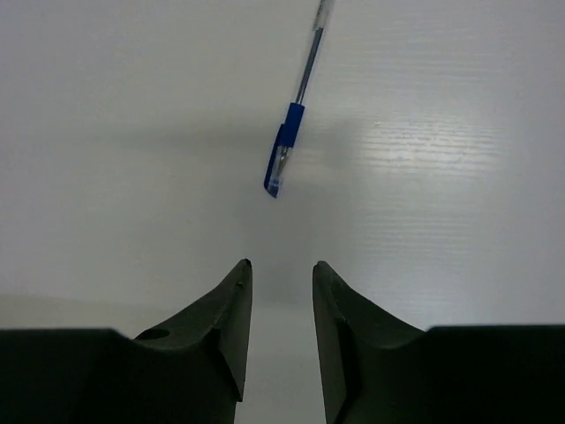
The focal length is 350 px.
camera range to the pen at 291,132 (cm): 23.5
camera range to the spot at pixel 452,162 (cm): 23.1
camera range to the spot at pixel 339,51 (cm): 22.8
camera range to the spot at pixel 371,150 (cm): 23.7
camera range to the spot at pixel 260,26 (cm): 23.1
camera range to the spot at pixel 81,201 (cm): 27.4
